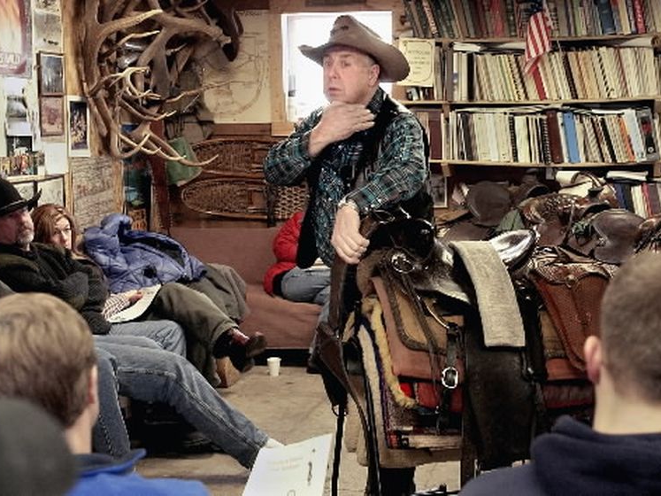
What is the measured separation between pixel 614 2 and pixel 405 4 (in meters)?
1.22

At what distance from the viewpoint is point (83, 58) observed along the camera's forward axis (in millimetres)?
5989

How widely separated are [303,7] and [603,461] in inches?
248

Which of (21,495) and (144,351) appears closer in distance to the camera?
(21,495)

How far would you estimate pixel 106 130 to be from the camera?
623 centimetres

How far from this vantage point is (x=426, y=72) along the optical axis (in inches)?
271

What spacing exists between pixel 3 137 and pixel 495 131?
299 centimetres

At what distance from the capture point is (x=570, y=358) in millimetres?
2711

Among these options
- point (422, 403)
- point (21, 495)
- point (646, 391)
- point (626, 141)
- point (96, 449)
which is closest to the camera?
point (21, 495)

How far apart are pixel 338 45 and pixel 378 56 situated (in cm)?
12

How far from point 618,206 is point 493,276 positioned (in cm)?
372

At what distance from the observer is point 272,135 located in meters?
7.43

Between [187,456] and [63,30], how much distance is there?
239 cm

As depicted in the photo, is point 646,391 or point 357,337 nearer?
point 646,391

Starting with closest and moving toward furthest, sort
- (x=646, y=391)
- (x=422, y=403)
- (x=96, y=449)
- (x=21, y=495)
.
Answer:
(x=21, y=495)
(x=646, y=391)
(x=422, y=403)
(x=96, y=449)

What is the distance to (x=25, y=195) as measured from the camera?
5.26 metres

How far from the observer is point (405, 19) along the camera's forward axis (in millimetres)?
7112

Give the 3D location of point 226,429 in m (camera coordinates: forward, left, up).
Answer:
(4.20, 0.38, -0.65)

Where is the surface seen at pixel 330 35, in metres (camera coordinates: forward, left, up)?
(3.37, 0.00, 0.62)

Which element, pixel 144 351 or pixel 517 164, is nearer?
pixel 144 351

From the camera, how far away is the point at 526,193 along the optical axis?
6242 millimetres

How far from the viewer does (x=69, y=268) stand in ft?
15.0

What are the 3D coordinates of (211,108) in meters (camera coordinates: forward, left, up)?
(7.51, 0.77, 0.90)
